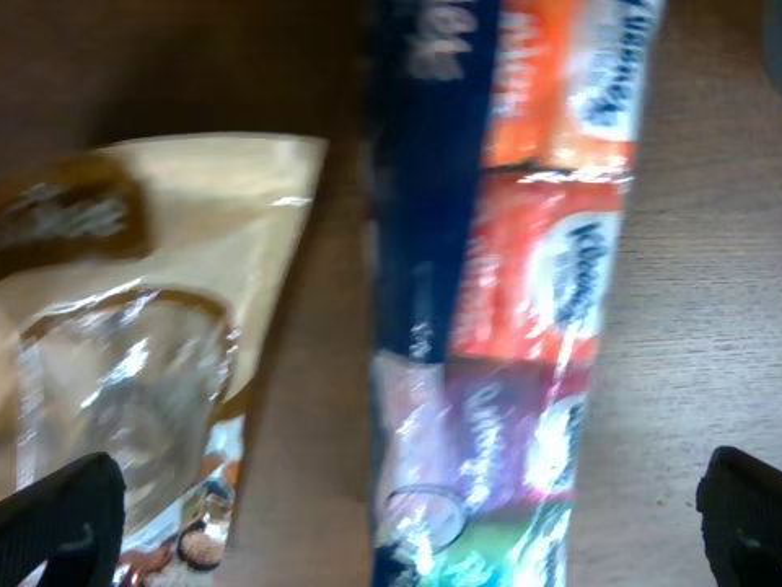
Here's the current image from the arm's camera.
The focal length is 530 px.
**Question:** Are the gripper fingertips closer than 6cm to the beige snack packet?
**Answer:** no

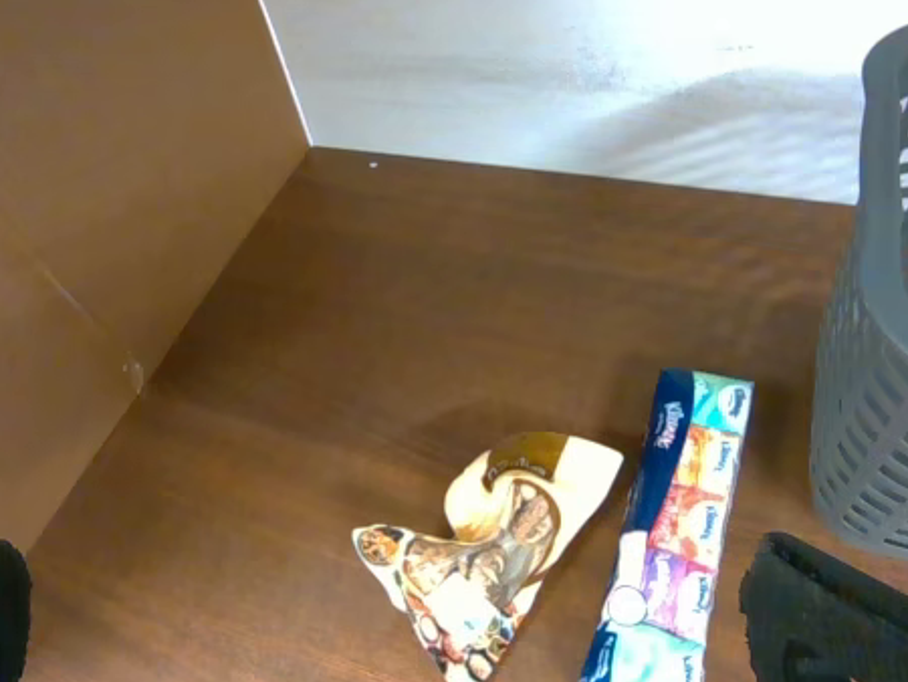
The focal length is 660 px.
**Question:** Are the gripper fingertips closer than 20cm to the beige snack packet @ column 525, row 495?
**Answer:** no

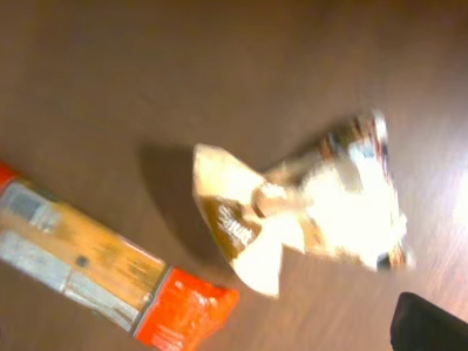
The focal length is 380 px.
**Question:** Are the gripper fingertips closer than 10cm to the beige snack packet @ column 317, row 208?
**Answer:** no

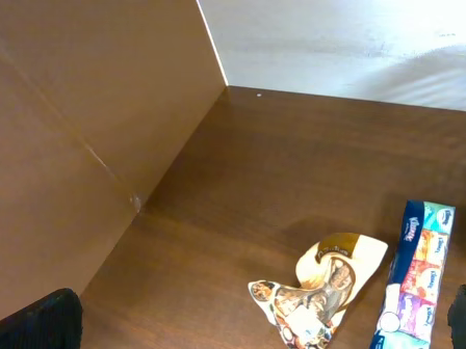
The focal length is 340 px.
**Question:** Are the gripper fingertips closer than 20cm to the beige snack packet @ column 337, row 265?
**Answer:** no

